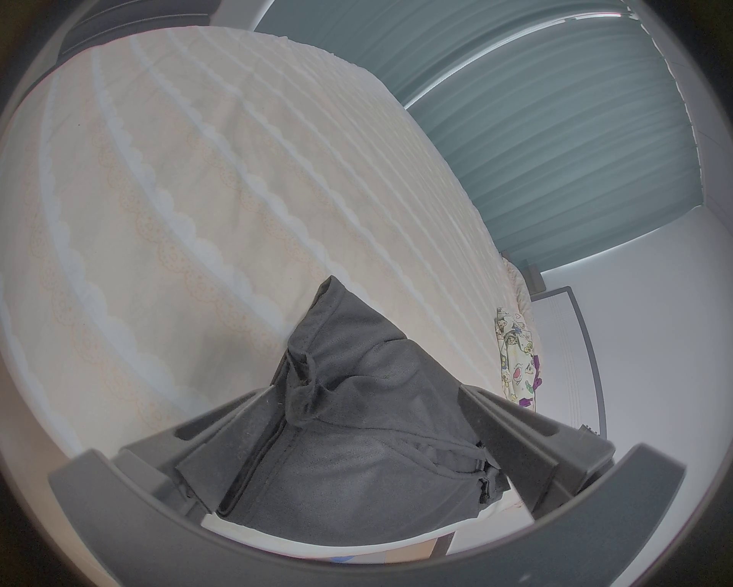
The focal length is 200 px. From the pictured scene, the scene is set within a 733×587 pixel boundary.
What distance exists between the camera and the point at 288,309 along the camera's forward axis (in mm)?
146

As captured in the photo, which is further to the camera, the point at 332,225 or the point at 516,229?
the point at 516,229

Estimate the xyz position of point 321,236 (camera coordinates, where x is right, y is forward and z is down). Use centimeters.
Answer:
(-4.3, 19.0, -5.7)

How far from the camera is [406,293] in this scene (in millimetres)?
263

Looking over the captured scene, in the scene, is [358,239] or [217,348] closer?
[217,348]

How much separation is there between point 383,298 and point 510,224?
5.733 feet

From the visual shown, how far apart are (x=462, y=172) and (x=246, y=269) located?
5.350 feet

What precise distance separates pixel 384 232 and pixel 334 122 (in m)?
0.231

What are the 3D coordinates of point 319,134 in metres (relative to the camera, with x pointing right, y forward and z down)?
(-0.067, 0.241, -0.234)

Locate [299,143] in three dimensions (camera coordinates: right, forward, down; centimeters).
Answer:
(-8.3, 20.6, -18.9)

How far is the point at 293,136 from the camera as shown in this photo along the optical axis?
0.666ft

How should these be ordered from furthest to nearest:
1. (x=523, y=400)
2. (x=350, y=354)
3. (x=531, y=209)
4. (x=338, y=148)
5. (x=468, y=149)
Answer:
(x=531, y=209), (x=468, y=149), (x=523, y=400), (x=338, y=148), (x=350, y=354)

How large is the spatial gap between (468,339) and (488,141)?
1449 millimetres

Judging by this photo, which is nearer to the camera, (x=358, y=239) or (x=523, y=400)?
(x=358, y=239)

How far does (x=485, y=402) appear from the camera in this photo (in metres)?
0.070

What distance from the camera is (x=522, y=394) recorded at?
460 mm

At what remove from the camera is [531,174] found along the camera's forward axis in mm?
1028

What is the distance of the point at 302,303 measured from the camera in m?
0.156

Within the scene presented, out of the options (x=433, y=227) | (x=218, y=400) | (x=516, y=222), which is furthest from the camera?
(x=516, y=222)

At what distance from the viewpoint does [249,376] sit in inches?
4.41

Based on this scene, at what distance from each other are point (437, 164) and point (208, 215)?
2.981ft

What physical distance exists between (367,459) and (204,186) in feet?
0.834

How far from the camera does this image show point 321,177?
0.215m
